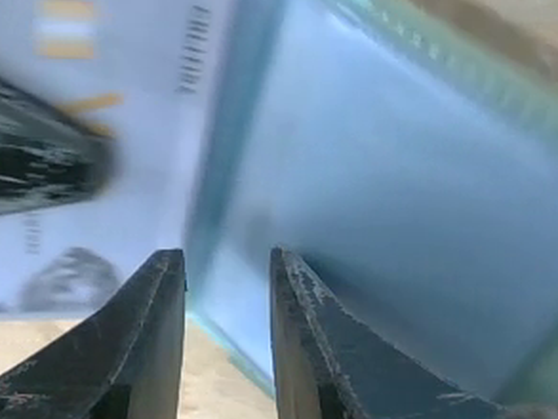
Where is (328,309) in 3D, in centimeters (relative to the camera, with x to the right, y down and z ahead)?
(0.7, 1.5, 11.1)

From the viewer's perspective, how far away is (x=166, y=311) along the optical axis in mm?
118

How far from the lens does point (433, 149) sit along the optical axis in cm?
12.5

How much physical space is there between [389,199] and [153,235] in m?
0.050

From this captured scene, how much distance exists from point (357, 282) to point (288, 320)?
0.030 meters

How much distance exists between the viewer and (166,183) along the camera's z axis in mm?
146

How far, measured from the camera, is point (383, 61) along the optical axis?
12.4cm

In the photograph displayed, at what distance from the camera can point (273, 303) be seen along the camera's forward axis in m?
0.146

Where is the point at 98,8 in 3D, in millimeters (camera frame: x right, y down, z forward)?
(-29, -32, 117)

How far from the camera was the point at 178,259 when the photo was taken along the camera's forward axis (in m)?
0.138

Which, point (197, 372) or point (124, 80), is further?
point (197, 372)

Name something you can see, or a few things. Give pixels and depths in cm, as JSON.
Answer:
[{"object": "holder", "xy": [444, 202], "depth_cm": 12.9}, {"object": "silvery-grey printed credit card", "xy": [82, 109], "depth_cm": 12.9}]

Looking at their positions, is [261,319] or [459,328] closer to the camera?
[459,328]

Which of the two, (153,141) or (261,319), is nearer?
(153,141)

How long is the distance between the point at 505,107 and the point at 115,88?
0.212ft

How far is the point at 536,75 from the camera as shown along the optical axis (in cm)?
12.3

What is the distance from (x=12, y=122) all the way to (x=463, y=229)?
0.254ft

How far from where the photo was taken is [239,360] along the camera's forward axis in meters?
0.181
